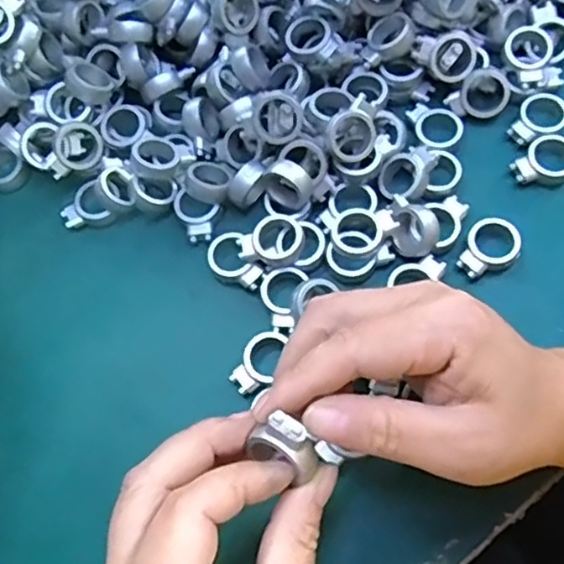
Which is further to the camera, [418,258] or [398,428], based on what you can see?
[418,258]

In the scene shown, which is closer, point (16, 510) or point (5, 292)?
point (16, 510)

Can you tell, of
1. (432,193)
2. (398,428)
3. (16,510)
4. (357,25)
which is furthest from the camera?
(357,25)

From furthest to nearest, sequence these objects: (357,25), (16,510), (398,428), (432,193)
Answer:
(357,25) > (432,193) > (16,510) > (398,428)

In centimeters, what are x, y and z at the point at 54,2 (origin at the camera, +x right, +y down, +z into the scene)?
(-13.3, -16.3, 37.1)

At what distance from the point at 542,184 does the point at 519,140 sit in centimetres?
2.8

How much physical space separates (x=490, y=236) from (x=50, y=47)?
27.2 centimetres

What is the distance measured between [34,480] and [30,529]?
2.2 cm

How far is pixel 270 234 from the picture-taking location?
1.124 feet

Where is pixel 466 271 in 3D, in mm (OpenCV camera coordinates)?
(93, -5, 322)

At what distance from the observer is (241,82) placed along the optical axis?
13.89 inches

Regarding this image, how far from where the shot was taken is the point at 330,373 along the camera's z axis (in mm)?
222

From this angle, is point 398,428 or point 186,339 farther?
point 186,339

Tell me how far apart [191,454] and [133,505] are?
0.082 ft

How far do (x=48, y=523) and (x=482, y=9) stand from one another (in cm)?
35.2

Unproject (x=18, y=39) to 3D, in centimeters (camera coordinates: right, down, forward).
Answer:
(-14.5, -13.3, 35.0)

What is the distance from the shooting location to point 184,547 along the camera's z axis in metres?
0.196

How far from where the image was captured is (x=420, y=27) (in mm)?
354

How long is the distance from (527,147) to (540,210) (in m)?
0.037

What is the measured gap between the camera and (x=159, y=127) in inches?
14.42

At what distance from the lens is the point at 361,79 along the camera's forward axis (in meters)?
0.358

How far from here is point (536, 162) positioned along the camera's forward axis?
33.8 centimetres

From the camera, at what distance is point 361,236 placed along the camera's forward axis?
1.076ft
